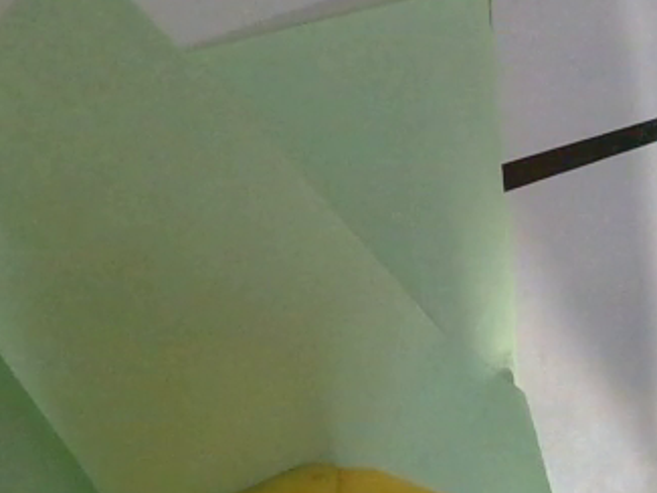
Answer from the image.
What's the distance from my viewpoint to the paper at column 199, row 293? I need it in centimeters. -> 7.8 cm
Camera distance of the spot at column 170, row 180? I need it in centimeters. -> 7.4 cm
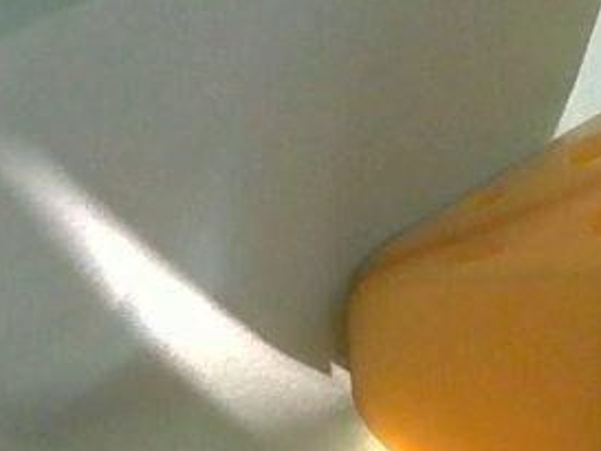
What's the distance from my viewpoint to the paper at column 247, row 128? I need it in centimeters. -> 7.8 cm
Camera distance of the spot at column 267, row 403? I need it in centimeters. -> 8.0 cm
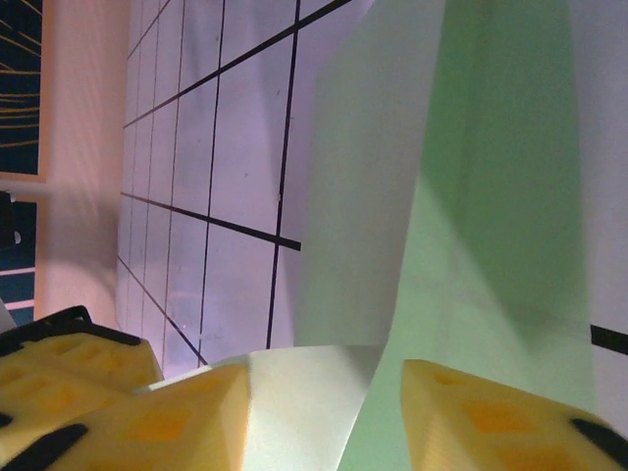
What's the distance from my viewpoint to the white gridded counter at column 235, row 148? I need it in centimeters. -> 23.4 cm
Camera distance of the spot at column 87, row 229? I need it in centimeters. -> 64.7 cm
